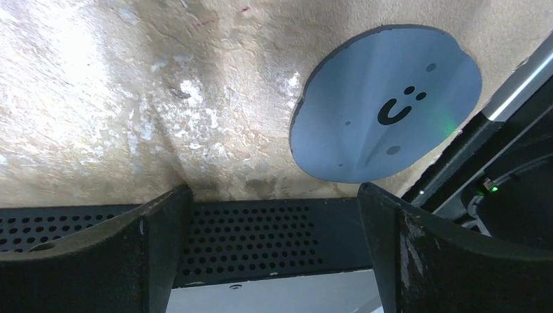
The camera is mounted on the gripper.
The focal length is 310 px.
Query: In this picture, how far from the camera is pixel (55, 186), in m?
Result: Its depth is about 0.132 m.
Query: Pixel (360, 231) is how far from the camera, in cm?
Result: Roughly 16.9 cm from the viewpoint.
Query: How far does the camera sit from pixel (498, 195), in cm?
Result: It's 15.5 cm away.
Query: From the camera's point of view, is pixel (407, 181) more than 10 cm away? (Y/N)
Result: Y
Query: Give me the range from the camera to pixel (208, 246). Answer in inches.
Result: Around 5.7 in.
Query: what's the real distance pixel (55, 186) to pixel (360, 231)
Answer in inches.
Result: Around 6.0 in.
